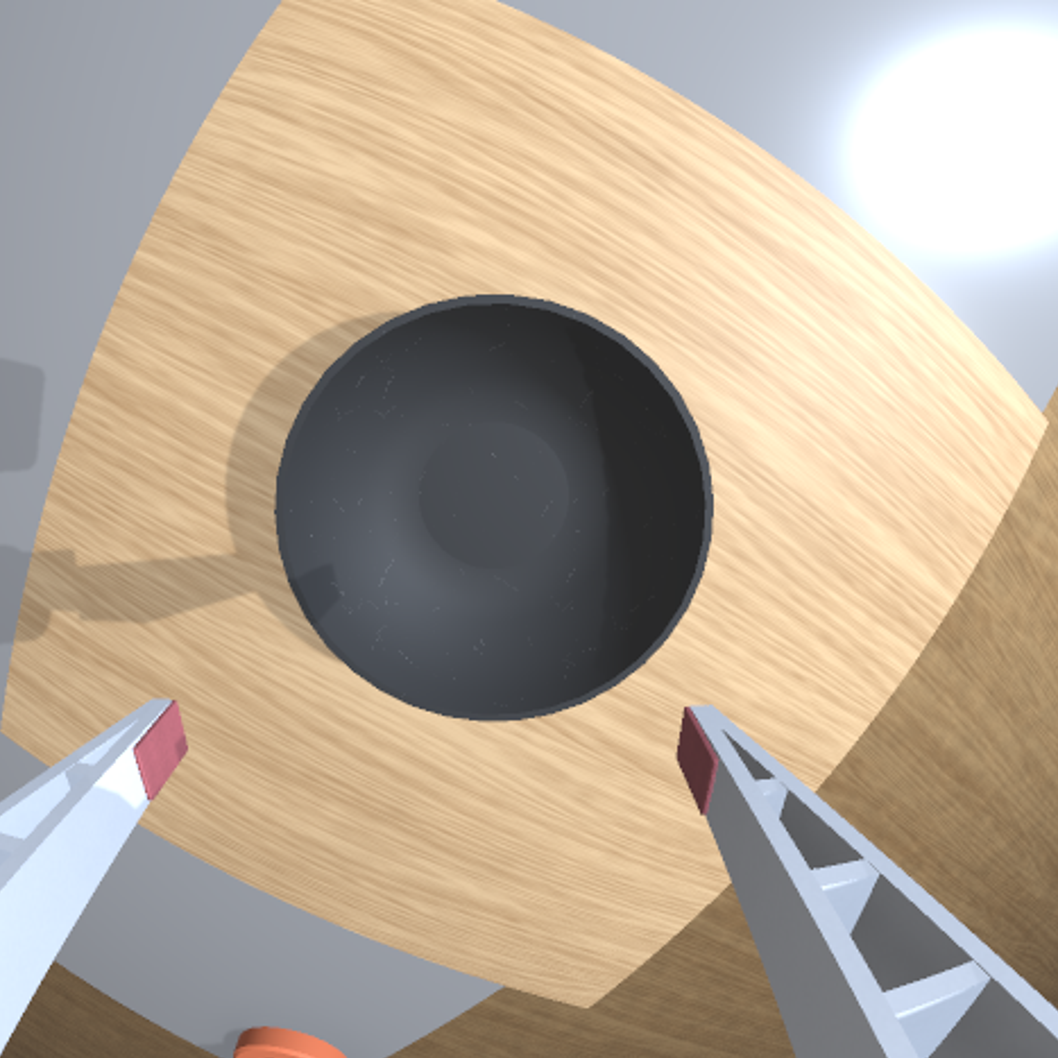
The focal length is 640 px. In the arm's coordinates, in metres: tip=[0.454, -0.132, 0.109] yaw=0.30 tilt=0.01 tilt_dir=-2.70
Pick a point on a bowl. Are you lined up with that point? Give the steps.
Bowl: at (495, 508)
Where the gripper would land: (460, 526)
Error right in the picture ≈ 0.014 m
Error up in the picture ≈ 0.007 m
Picture right, in the arm's axes = (cos(yaw), sin(yaw)) = (cos(0.30), sin(0.30)) = (0.955, 0.296)
Picture up, in the arm's axes = (-sin(yaw), cos(yaw)) = (-0.296, 0.955)
Move = error right × picture right + error up × picture up = 0.014 × (0.955, 0.296) + 0.007 × (-0.296, 0.955) = (0.011, 0.011) m
Target = tip + move = (0.454, -0.132) + (0.011, 0.011) = (0.465, -0.121) m
Distance to move = √(0.011² + 0.011²) = 0.016 m
Lined up (within 0.02 m)? 0.016 < 0.02, so yes
